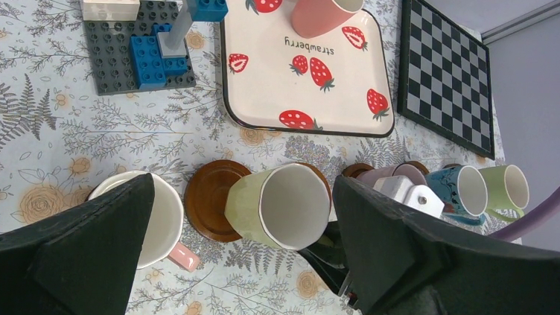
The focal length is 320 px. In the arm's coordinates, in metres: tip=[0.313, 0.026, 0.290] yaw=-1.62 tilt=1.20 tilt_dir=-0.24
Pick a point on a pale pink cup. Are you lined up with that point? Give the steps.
Pale pink cup: pixel (331, 2)
Where the gripper would land, going straight down: (164, 209)
Error right in the picture ≈ 0.217 m
Error up in the picture ≈ 0.305 m
Picture right, in the arm's axes = (cos(yaw), sin(yaw)) = (cos(-1.62), sin(-1.62)) = (-0.049, -0.999)
Picture up, in the arm's axes = (-sin(yaw), cos(yaw)) = (0.999, -0.049)
Move = error right · picture right + error up · picture up = 0.217 · (-0.049, -0.999) + 0.305 · (0.999, -0.049) = (0.294, -0.232) m
Goal = tip + move = (0.313, 0.026) + (0.294, -0.232) = (0.607, -0.206) m
Length of the move = √(0.294² + (-0.232)²) = 0.375 m
Lined up (within 0.02 m)? 0.375 ≥ 0.02, so no
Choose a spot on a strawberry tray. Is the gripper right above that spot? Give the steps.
Strawberry tray: pixel (306, 85)
Where the gripper would land, going straight down: (164, 209)
Error right in the picture ≈ 0.246 m
Error up in the picture ≈ 0.225 m
Picture right, in the arm's axes = (cos(yaw), sin(yaw)) = (cos(-1.62), sin(-1.62)) = (-0.049, -0.999)
Picture up, in the arm's axes = (-sin(yaw), cos(yaw)) = (0.999, -0.049)
Move = error right · picture right + error up · picture up = 0.246 · (-0.049, -0.999) + 0.225 · (0.999, -0.049) = (0.213, -0.257) m
Goal = tip + move = (0.313, 0.026) + (0.213, -0.257) = (0.526, -0.231) m
Length of the move = √(0.213² + (-0.257)²) = 0.334 m
Lined up (within 0.02 m)? 0.334 ≥ 0.02, so no
